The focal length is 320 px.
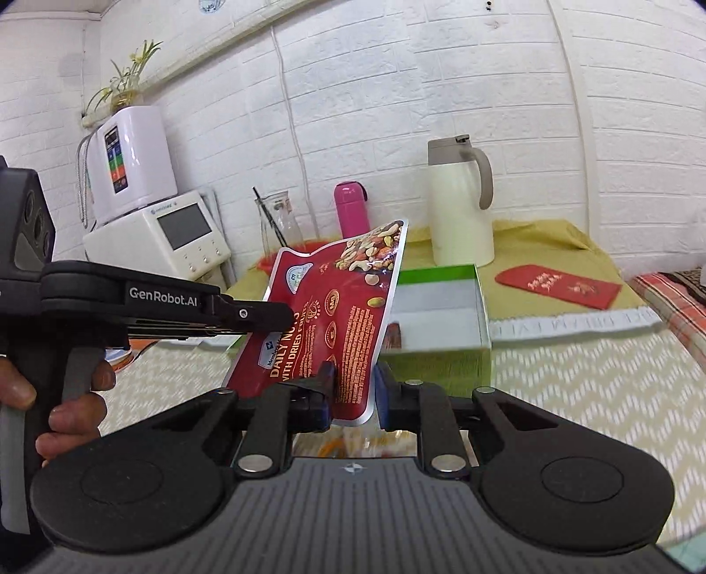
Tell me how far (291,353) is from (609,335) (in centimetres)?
38.9

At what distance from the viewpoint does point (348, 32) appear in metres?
0.614

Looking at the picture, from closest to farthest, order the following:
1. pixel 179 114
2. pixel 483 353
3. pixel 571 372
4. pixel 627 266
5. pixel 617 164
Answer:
pixel 483 353
pixel 571 372
pixel 617 164
pixel 627 266
pixel 179 114

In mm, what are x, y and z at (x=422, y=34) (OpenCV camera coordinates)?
(154, -574, 574)

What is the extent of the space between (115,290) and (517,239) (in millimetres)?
744

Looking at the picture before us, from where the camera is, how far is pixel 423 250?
766mm

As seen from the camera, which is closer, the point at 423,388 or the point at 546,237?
the point at 423,388

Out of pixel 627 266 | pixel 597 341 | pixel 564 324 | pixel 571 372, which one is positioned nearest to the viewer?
pixel 571 372

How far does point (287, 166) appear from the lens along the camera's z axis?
798 mm

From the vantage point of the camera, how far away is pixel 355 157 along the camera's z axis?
743 millimetres

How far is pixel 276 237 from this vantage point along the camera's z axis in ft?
2.412

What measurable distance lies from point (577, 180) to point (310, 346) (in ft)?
2.443

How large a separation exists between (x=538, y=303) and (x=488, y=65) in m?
0.531

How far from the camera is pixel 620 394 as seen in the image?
0.777 feet

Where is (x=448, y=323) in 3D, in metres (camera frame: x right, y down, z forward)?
(0.132, 0.052, 0.451)

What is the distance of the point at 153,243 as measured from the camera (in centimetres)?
70.8

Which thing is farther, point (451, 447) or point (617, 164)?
point (617, 164)

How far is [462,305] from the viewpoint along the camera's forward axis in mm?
479

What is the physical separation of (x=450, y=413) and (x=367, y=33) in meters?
0.820

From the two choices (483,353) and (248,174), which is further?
(248,174)

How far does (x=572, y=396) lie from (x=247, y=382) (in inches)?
11.71

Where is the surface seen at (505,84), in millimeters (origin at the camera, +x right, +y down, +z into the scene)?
(333, -447, 573)

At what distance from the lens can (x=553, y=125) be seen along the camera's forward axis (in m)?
0.574
